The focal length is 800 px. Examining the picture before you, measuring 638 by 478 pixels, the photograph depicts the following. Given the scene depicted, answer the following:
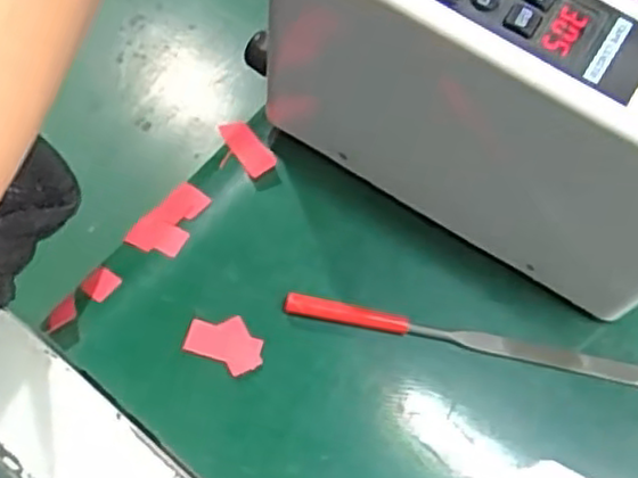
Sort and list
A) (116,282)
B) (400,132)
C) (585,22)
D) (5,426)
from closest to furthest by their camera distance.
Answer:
(585,22), (5,426), (116,282), (400,132)

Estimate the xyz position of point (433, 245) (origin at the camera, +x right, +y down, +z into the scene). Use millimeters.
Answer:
(60, 3, 413)

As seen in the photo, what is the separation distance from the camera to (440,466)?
1.247ft

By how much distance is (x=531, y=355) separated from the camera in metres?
0.393

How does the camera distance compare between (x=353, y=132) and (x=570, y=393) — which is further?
(x=353, y=132)

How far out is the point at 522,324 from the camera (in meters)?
0.397

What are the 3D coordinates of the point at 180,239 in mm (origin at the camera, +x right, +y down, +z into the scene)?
(-72, 0, 415)

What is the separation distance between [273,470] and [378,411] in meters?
0.057

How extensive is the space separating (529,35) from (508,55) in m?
0.013

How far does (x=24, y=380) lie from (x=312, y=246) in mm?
153

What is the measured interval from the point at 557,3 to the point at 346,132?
20.3cm

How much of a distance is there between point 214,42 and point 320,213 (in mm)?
1058

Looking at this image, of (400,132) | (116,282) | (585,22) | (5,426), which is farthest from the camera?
(400,132)

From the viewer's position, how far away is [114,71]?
1.347 metres

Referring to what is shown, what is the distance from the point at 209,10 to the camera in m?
1.429

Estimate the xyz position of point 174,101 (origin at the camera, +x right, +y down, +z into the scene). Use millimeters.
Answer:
(-240, -229, 1333)

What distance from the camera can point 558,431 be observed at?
383 millimetres

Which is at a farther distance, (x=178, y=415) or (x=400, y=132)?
(x=400, y=132)

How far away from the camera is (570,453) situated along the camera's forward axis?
1.243 ft

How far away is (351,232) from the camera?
413mm

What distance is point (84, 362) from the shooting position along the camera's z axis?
387mm

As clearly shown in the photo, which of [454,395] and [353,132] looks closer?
[454,395]

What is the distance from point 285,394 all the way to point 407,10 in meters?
0.193
